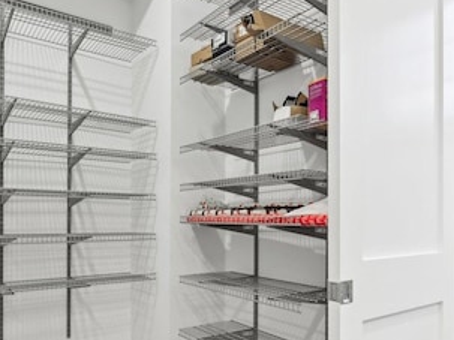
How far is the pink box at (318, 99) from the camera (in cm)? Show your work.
Opposite edges: (319, 78), (319, 121)
Physical size ≈ 16.2 cm
Size in pixels = 121 - 78 = 43 px
Focal length ≈ 420 px
Depth = focal length · physical size / size in pixels = 420 · 16.2 / 43 = 158.2 cm
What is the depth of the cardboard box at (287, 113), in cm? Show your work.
Opposite edges: (272, 114), (307, 110)
Physical size ≈ 14.6 cm
Size in pixels = √((307 - 272)² + (114 - 110)²) = 35 px
Depth = focal length · physical size / size in pixels = 420 · 14.6 / 35 = 175.2 cm
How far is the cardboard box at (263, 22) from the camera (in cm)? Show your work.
Opposite edges: (245, 32), (276, 16)
Physical size ≈ 15.9 cm
Size in pixels = √((276 - 245)² + (32 - 16)²) = 35 px
Depth = focal length · physical size / size in pixels = 420 · 15.9 / 35 = 190.8 cm
